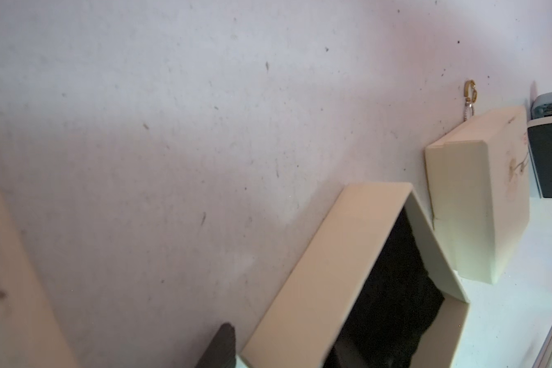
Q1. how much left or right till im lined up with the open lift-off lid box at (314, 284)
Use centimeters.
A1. right: 1.4 cm

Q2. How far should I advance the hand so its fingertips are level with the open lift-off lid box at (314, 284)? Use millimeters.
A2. ~16 mm

